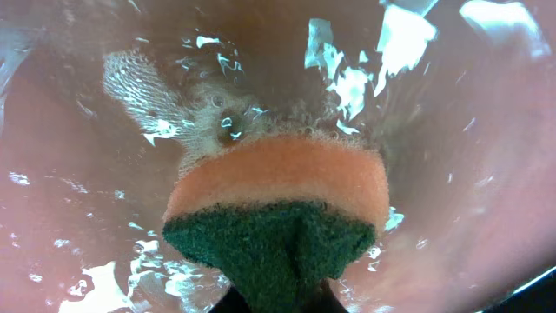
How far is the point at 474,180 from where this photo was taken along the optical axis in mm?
81

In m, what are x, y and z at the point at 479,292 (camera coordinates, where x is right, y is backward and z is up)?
(0.072, -0.100, -0.048)

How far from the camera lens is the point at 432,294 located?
0.103 metres

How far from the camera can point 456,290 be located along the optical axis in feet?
0.331

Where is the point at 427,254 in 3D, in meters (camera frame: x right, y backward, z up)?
(0.050, -0.094, -0.033)

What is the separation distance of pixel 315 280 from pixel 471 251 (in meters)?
0.064

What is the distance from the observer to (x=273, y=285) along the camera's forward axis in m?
0.062

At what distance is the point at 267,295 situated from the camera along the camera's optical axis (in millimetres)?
62

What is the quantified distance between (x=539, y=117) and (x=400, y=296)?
2.87 inches

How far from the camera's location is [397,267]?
0.318 ft

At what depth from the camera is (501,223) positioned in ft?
0.286

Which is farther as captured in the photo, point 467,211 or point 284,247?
point 467,211

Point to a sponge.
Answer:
[278, 188]

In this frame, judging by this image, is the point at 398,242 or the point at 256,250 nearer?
the point at 256,250

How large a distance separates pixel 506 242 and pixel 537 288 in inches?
0.89

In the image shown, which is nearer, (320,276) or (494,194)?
(320,276)

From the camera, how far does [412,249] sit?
9.3 centimetres
